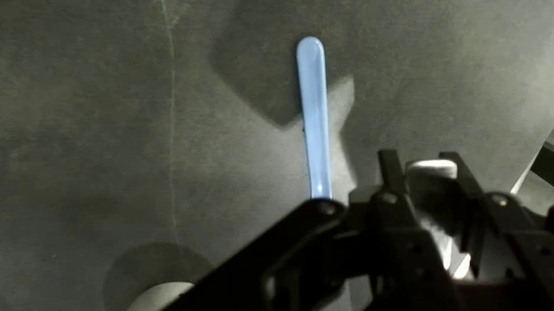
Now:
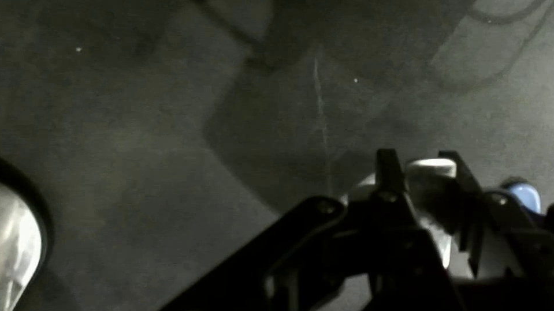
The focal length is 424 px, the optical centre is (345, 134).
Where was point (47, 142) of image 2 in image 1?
out of view
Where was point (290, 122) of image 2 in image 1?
out of view
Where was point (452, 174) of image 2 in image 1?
on the gripper
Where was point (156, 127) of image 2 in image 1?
[34, 2]
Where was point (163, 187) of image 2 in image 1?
[45, 49]
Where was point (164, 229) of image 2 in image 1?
[49, 84]
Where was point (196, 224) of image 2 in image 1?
[73, 79]
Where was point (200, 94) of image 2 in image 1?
out of view
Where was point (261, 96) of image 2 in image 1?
out of view
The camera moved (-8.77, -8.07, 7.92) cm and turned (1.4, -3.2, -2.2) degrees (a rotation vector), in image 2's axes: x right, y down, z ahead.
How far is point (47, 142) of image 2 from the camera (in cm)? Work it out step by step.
In image 1: out of view, so can't triangulate
Estimated depth ≈ 20.3 cm
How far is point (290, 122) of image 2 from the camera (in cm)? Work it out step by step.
In image 1: out of view, so can't triangulate
Estimated depth ≈ 19.9 cm
